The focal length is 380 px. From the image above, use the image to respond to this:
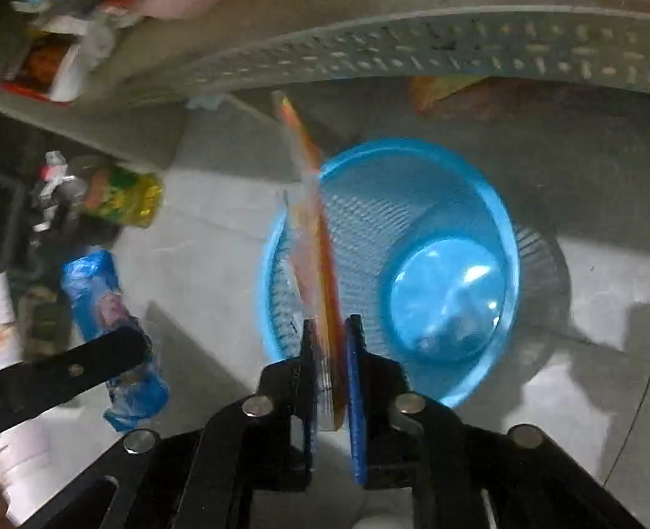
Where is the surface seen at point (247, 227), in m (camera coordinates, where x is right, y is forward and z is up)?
(-0.154, 0.744, 0.072)

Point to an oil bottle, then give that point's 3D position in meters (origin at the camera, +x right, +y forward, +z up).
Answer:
(124, 198), at (-0.538, 0.919, 0.171)

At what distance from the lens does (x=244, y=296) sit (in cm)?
71.2

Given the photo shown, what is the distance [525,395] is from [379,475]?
41.2cm

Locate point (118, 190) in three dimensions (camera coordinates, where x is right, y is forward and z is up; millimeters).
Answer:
(-548, 899, 188)

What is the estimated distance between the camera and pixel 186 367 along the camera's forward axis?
31.15 inches

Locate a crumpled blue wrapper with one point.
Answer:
[112, 313]

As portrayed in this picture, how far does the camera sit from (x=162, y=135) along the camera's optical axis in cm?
94.9

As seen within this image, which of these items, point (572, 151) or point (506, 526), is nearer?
point (506, 526)

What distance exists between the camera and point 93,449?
99.6 cm

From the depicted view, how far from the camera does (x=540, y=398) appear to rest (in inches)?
14.97

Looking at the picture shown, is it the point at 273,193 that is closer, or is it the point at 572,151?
the point at 572,151

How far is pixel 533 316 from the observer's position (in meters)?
0.405

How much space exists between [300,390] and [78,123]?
977mm

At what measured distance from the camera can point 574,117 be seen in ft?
1.286

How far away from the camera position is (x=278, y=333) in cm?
36.2

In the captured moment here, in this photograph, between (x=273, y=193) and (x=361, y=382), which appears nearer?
(x=361, y=382)

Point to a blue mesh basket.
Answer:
(486, 194)

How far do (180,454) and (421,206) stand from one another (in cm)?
40.4

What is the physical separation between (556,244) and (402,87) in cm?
34.7
